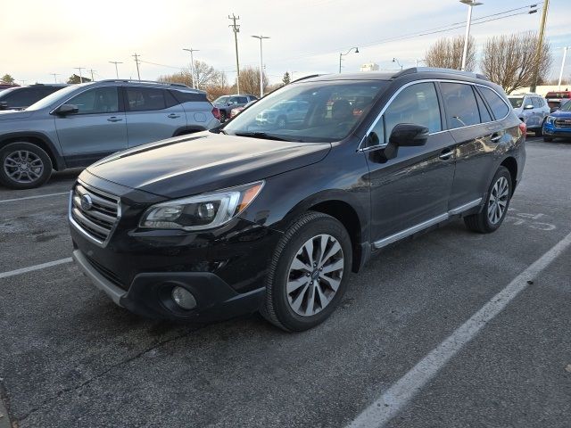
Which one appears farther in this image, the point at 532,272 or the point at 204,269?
the point at 532,272

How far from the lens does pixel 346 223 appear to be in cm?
315

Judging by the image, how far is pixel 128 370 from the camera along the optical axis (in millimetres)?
2504

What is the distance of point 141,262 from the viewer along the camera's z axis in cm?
238

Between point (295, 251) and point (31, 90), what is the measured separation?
9.70 metres

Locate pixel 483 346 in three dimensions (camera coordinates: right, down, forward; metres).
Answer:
(1.26, 0.85, 2.78)

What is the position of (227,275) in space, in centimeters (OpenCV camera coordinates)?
(-32, 34, 240)

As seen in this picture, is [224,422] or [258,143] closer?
[224,422]

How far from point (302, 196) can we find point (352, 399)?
117cm

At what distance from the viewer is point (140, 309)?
2.48m

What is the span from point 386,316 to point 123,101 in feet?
22.3

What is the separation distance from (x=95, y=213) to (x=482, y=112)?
3.89m

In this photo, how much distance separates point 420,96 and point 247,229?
7.29 feet

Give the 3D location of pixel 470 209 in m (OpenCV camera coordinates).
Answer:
(1.90, -0.04, 4.46)

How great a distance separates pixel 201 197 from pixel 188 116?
264 inches

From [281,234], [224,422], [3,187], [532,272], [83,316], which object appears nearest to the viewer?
[224,422]

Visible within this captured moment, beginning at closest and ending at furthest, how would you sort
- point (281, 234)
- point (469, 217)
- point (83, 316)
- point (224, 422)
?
point (224, 422), point (281, 234), point (83, 316), point (469, 217)

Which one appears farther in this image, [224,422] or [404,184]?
[404,184]

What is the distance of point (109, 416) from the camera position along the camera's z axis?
2.15 m

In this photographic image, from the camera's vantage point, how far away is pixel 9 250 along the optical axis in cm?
436

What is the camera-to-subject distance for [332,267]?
116 inches

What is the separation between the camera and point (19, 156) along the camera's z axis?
23.6ft

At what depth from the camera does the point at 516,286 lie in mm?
3646
